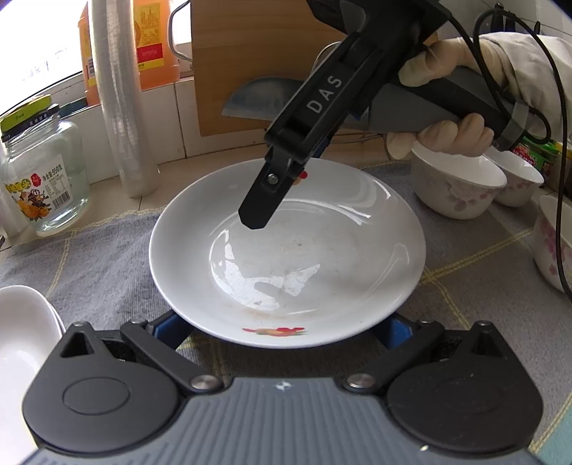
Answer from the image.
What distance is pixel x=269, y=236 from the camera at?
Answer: 20.1 centimeters
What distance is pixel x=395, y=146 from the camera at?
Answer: 16.5 centimeters
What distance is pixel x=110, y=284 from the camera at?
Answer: 16.9 centimeters
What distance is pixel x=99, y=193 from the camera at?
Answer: 28.3 centimeters
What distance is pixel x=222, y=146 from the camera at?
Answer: 35.4 centimeters
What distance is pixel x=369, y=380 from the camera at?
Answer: 6.1 centimeters
